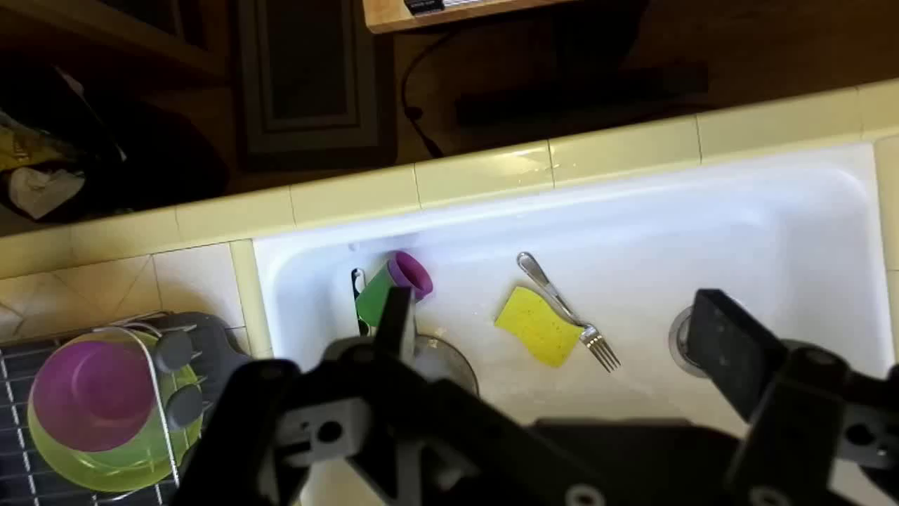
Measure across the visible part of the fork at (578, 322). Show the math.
Actual size ~ 21.8 cm
Endpoints: (518, 255), (617, 366)
Size in pixels = sqrt((617 - 518)**2 + (366 - 255)**2) = 149 px
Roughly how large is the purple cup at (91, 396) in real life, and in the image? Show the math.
Actual size ~ 13.5 cm
Endpoints: (31, 396), (154, 396)
Size in pixels = 154 - 31 = 123 px
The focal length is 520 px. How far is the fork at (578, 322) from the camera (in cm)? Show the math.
Depth = focal length * actual size / size in pixels = 520 * 21.8 / 149 = 76.1 cm
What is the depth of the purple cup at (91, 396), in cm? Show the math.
Depth = focal length * actual size / size in pixels = 520 * 13.5 / 123 = 57.1 cm
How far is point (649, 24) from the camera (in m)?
1.330
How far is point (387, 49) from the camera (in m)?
1.471
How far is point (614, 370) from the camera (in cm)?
76.1
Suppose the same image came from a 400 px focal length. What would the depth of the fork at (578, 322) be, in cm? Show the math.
Depth = focal length * actual size / size in pixels = 400 * 21.8 / 149 = 58.5 cm
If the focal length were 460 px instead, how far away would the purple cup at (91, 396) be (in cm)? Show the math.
Depth = focal length * actual size / size in pixels = 460 * 13.5 / 123 = 50.5 cm
